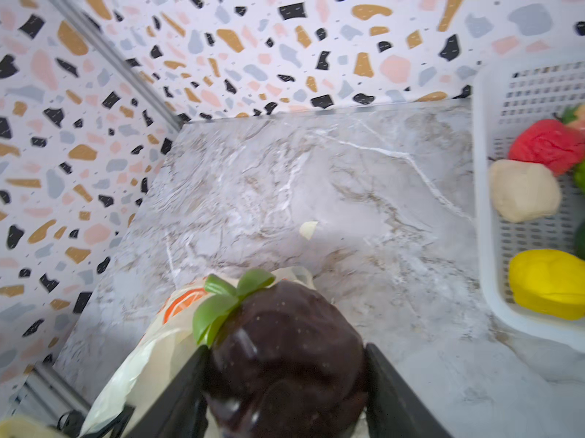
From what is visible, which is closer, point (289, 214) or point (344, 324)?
point (344, 324)

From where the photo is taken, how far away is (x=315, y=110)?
0.624 metres

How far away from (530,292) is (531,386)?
105 mm

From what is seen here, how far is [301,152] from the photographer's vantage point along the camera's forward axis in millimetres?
564

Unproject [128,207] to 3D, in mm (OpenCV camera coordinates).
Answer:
(-505, -35, 746)

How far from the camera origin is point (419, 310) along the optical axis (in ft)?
1.158

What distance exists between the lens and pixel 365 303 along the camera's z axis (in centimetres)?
38.3

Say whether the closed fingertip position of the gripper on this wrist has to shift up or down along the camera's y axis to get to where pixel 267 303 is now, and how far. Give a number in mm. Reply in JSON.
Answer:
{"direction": "up", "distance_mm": 21}

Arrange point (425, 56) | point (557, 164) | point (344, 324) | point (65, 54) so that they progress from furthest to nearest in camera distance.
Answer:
1. point (65, 54)
2. point (425, 56)
3. point (557, 164)
4. point (344, 324)

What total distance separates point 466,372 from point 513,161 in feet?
0.880

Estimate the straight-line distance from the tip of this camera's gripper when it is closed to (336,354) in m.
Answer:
0.023

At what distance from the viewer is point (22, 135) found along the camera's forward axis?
53.1 cm

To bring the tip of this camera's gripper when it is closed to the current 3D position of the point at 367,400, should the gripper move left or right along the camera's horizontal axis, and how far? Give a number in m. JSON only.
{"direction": "right", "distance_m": 0.029}

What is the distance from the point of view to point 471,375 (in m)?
0.305

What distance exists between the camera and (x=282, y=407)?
0.072 m

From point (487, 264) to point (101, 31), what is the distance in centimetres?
91.0

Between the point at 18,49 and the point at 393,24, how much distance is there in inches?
30.20

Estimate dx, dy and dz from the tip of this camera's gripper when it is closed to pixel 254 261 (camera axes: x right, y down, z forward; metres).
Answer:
(-0.073, 0.029, 0.392)

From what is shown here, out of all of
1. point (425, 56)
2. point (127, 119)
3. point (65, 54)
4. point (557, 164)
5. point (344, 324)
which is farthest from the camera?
point (127, 119)

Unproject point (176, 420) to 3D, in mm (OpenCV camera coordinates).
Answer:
(-30, 49, 63)

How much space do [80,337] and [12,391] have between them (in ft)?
0.625

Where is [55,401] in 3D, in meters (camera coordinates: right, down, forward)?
(-0.512, 0.369, 0.522)

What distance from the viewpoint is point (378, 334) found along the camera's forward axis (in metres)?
0.359

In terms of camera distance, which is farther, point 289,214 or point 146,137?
point 146,137

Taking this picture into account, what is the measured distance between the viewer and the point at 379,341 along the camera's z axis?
35.5 cm

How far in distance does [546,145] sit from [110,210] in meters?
0.939

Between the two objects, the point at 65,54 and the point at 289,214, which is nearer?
the point at 289,214
